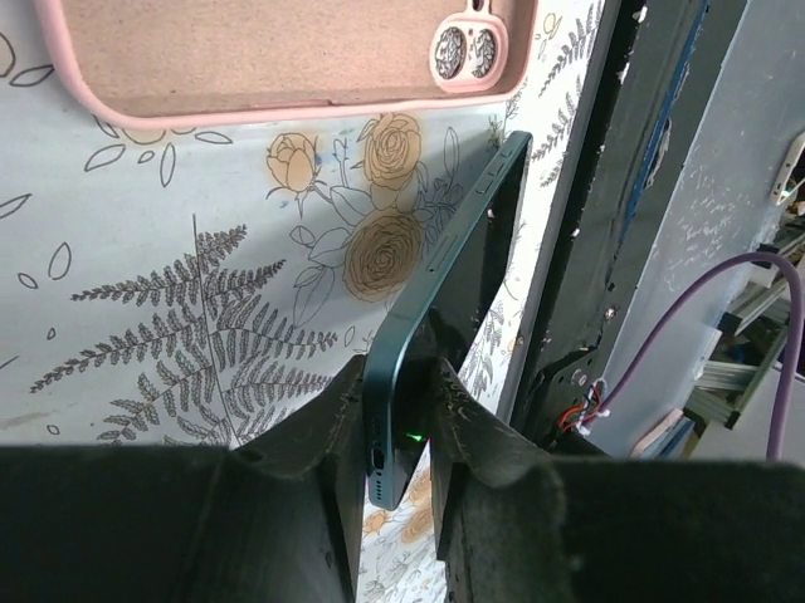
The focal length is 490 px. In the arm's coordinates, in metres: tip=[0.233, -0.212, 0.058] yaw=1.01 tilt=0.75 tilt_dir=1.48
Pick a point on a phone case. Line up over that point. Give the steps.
Phone case: pixel (146, 63)
Spot straight below the gripper: (313, 303)
Error right in the picture ≈ -0.040 m
Error up in the picture ≈ 0.083 m
Picture right, in the arm's axes = (cos(yaw), sin(yaw)) = (cos(1.01), sin(1.01)) = (0.532, 0.847)
Picture up, in the arm's axes = (-sin(yaw), cos(yaw)) = (-0.847, 0.532)
Move = error right × picture right + error up × picture up = -0.040 × (0.532, 0.847) + 0.083 × (-0.847, 0.532) = (-0.092, 0.010) m
Goal = tip + move = (0.233, -0.212) + (-0.092, 0.010) = (0.141, -0.202) m
Length of the move = √((-0.092)² + 0.010²) = 0.093 m
Lined up to begin with (within 0.02 m)? 0.093 ≥ 0.02, so no
